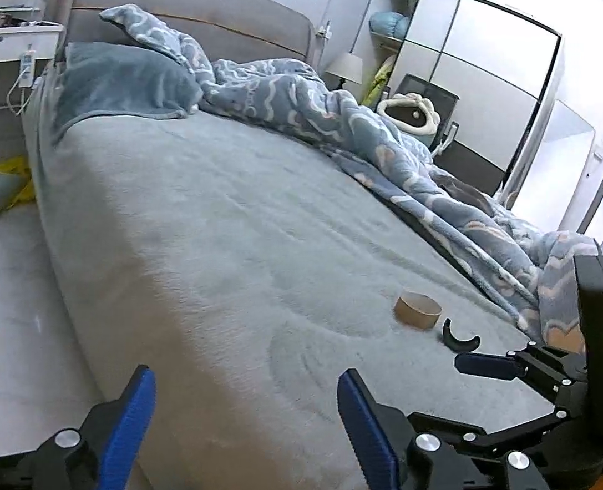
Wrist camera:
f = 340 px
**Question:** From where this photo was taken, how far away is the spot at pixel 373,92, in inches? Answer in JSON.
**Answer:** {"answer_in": 101.8}

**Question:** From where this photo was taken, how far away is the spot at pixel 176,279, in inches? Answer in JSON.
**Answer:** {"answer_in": 12.8}

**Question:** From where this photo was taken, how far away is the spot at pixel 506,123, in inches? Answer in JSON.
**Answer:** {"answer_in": 72.5}

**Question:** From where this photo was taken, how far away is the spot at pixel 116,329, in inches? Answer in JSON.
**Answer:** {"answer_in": 14.7}

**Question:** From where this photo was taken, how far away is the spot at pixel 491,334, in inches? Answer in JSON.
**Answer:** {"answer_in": 16.9}

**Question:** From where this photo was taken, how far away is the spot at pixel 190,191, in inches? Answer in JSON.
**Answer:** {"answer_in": 17.9}

